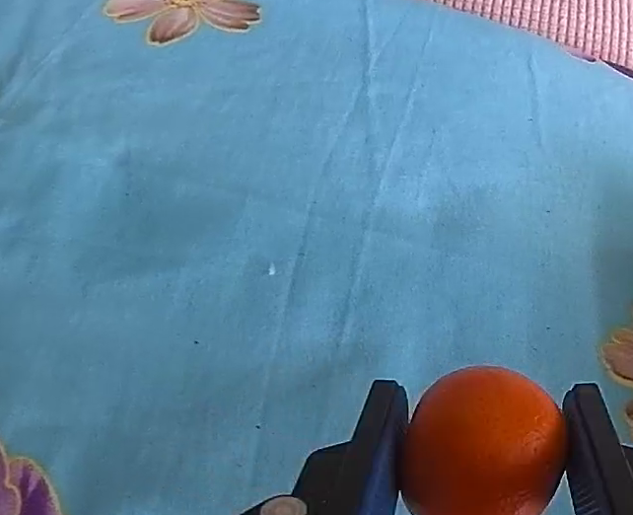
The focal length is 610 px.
1. Give the depth of pixel (286, 88) relative to the camera. Answer in cm. Just the number.
27.6
2. Tell which is farther away: pixel (0, 196) or pixel (235, 67).
pixel (235, 67)
3. What is the depth value of pixel (360, 117), in cm? Just the number.
26.8
4. From the camera, how far is pixel (209, 162), in cm? Just the number.
24.6
5. hey which is further back, pixel (477, 183) or pixel (295, 365)
pixel (477, 183)
6. How far are pixel (295, 365) and pixel (286, 88) from each other, in cm? Just the number.
13.8
7. Work out how far pixel (209, 162) is from pixel (360, 117). Answer in cm. Just the number.
7.2
